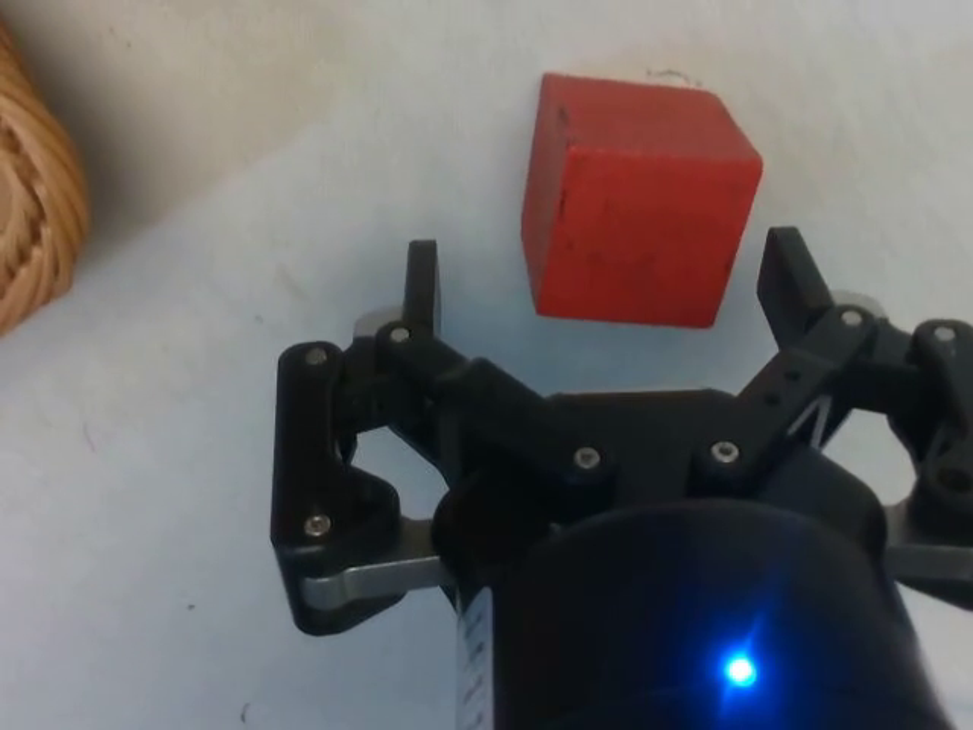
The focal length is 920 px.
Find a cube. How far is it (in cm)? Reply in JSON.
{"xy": [637, 199], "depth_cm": 22.5}
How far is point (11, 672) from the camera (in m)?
0.40
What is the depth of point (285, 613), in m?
0.39
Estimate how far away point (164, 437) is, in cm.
32.8
